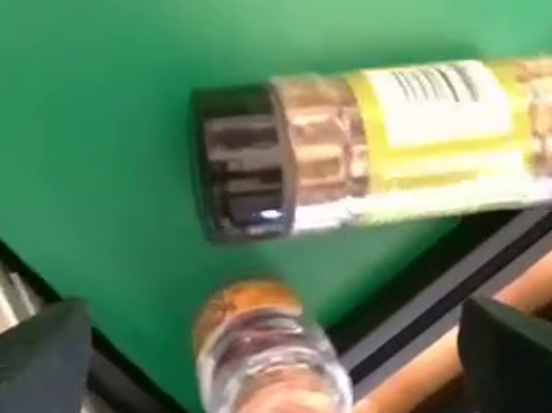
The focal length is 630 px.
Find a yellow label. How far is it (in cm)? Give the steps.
Location: (385, 143)
Endpoints: (366, 147), (530, 130)
Span in the image = √((530 - 366)² + (147 - 130)²) = 165 px
Physical span ≈ 4.9 cm
Depth = focal length · physical span / span in the image = 630 · 4.9 / 165 = 18.7 cm
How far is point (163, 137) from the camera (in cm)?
20.0
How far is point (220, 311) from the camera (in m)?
0.198
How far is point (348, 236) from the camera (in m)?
0.221
